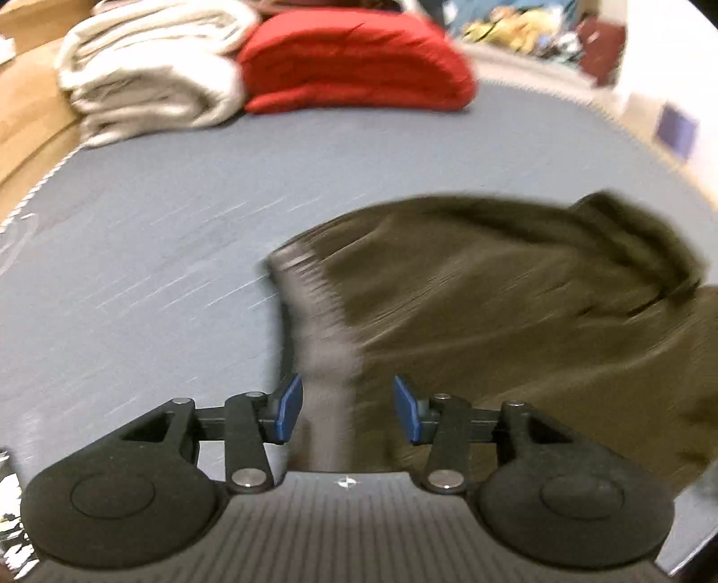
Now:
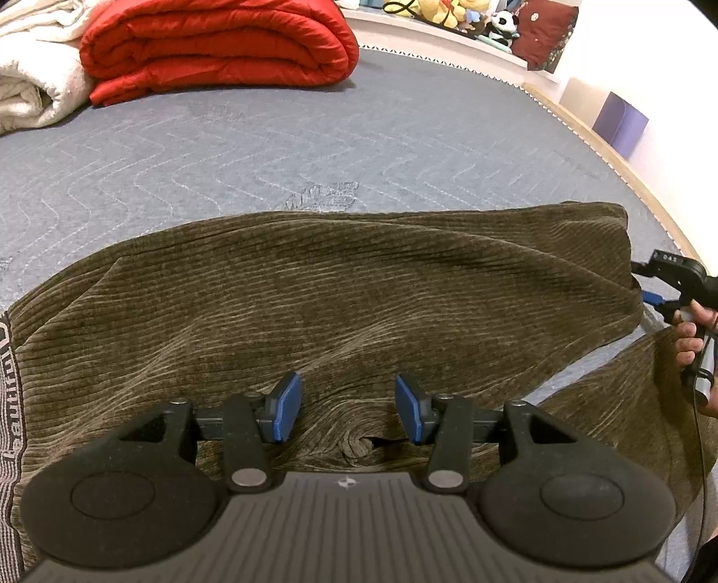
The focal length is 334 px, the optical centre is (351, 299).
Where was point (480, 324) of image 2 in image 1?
[613, 257]
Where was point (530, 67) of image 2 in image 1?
[594, 86]
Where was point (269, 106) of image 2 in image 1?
[421, 126]
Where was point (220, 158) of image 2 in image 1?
[411, 162]
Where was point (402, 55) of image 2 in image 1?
[491, 80]
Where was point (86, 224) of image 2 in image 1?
[323, 196]
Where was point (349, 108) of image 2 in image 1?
[479, 130]
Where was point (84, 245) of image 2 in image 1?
[332, 210]
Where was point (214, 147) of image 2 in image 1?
[401, 153]
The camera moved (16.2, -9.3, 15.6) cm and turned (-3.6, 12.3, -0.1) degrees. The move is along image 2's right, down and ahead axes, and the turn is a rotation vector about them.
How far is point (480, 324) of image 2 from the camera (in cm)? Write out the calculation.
Match in image 1: (613, 257)
Lens distortion: too large to triangulate
Depth by eye ≈ 22.3 cm
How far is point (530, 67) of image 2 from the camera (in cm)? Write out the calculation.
Match in image 1: (594, 86)
Lens distortion: too large to triangulate
Depth by eye ≈ 98.3 cm
